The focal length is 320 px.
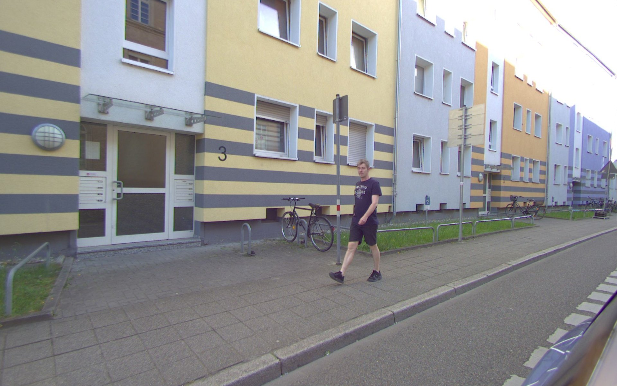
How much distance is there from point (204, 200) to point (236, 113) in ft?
6.46

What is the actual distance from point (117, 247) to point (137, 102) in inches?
98.3

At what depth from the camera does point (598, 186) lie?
27.1 meters

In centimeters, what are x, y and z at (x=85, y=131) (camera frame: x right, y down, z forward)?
(-381, -97, 554)

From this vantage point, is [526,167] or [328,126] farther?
[526,167]

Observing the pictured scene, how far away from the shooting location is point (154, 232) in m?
6.32

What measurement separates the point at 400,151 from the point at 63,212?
376 inches

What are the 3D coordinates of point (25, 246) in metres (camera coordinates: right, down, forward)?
(-4.22, 0.83, 4.82)

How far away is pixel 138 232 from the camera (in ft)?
20.4

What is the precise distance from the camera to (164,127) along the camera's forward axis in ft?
20.1

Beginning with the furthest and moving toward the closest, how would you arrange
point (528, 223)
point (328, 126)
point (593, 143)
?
point (593, 143) → point (528, 223) → point (328, 126)

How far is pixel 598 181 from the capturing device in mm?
27133

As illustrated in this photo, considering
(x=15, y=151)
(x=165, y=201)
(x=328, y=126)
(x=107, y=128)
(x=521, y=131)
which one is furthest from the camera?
(x=521, y=131)

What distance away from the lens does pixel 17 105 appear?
4.62 metres

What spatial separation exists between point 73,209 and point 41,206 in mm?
401

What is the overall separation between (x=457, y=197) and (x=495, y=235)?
14.0 ft

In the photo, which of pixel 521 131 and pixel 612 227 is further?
pixel 521 131

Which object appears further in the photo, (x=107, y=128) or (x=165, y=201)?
(x=165, y=201)

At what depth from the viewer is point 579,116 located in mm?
24174

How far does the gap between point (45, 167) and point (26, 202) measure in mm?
549

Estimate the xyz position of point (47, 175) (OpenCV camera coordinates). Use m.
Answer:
(-3.92, -0.21, 4.88)

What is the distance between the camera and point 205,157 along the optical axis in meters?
6.52

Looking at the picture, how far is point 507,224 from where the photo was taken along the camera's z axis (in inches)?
470
